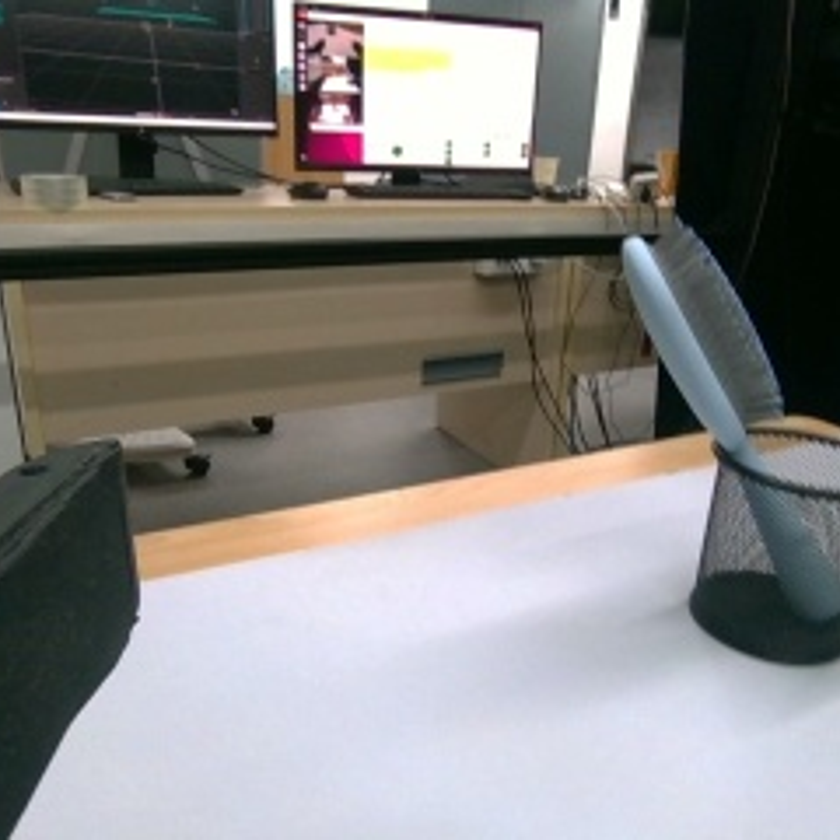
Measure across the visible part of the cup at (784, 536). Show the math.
True span ≈ 12.3 cm
Edge pixels: (765, 656), (801, 435)
Span in pixels = √((801 - 765)² + (656 - 435)²) = 224 px
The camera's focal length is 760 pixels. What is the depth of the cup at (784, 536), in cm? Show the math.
Distance = focal length · true span / span in pixels = 760 · 12.3 / 224 = 41.7 cm
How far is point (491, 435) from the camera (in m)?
2.148
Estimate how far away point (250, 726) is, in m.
0.329
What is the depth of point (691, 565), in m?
0.472
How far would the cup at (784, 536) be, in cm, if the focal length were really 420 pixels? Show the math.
Distance = focal length · true span / span in pixels = 420 · 12.3 / 224 = 23.1 cm
